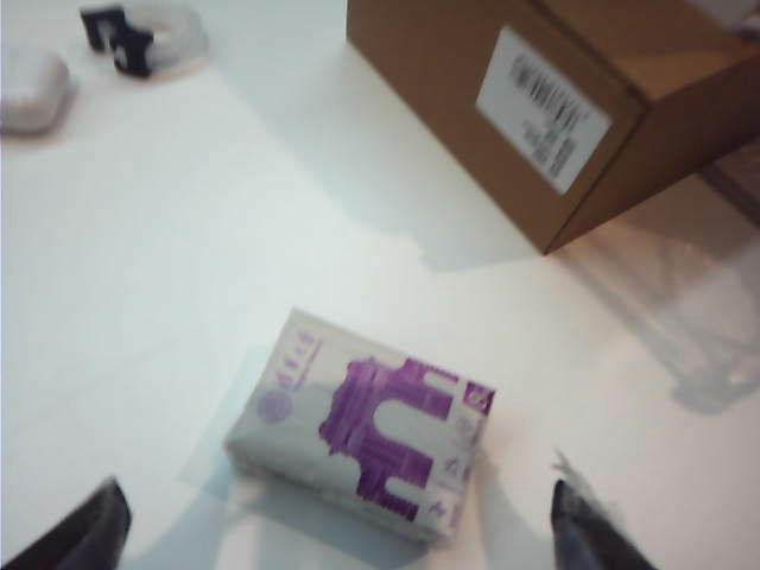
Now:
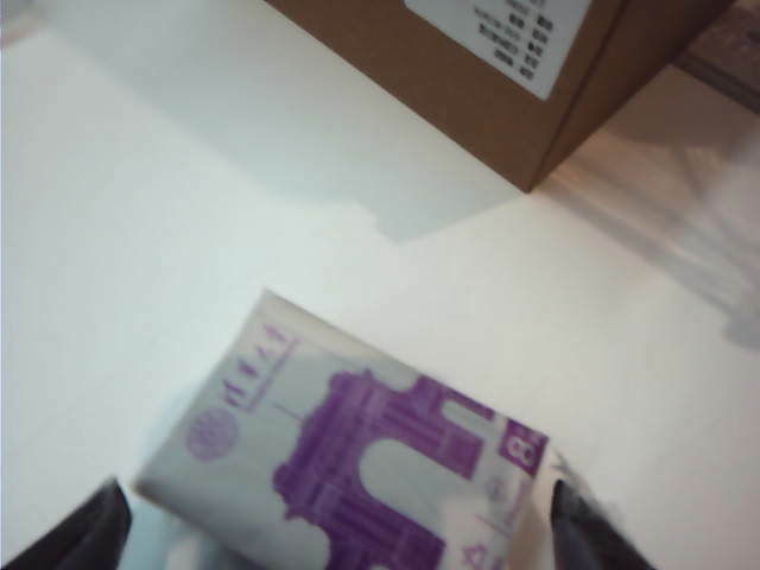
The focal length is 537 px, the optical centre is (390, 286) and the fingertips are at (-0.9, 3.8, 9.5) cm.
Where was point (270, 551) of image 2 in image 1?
[320, 476]
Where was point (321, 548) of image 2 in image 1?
[354, 470]
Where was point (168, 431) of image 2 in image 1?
[242, 407]
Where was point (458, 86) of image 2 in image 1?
[504, 170]
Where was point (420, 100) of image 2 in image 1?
[476, 172]
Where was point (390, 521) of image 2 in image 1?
[397, 450]
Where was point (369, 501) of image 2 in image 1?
[382, 439]
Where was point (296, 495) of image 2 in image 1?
[335, 439]
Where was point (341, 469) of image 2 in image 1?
[362, 421]
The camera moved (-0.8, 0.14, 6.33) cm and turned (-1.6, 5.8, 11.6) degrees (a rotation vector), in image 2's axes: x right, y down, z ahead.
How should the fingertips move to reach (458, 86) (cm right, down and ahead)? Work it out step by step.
Same point in image 1: (504, 170)
Lens distortion: small
Without the rotation = (504, 170) rotated by (1.6, -5.8, -11.6) degrees = (422, 141)
Disparity in y = 141 - 86 = 55 px
Pixels from centre = 141 - 286 = -145 px
Depth = (focal length * move down - pixels from centre * move ahead) / disparity = (537 * 0.14 - (-145) * 6.33) / 55 = (75.18 - (-917.85)) / 55 = 993.03 / 55 = 18.1 cm
Right of the camera = (x - centre x) * depth / focal length = (458 - 390) * 18.1 / 537 = 2.3 cm
Down from the camera = (y - centre y) * depth / focal length = (86 - 286) * 18.1 / 537 = -6.7 cm
Offset = (right, down, depth) - fingertips = (2.3, -6.7, 18.1) - (-0.9, 3.8, 9.5) = (3.2, -10.5, 8.6) cm
If I closed now, would that point be between the fingertips? no
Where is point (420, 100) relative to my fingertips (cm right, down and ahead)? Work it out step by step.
Same point in image 1: (476, 172)
Lens distortion: small
Without the rotation = (476, 172) rotated by (1.6, -5.8, -11.6) degrees = (396, 148)
Disparity in y = 148 - 100 = 48 px
Pixels from centre = 148 - 286 = -138 px
Depth = (focal length * move down - pixels from centre * move ahead) / disparity = (537 * 0.14 - (-138) * 6.33) / 48 = (75.18 - (-873.54)) / 48 = 948.72 / 48 = 19.8 cm
Right of the camera = (x - centre x) * depth / focal length = (420 - 390) * 19.8 / 537 = 1.1 cm
Down from the camera = (y - centre y) * depth / focal length = (100 - 286) * 19.8 / 537 = -6.9 cm
Offset = (right, down, depth) - fingertips = (1.1, -6.9, 19.8) - (-0.9, 3.8, 9.5) = (2.0, -10.7, 10.3) cm
If I closed now, would that point be between the fingertips? no
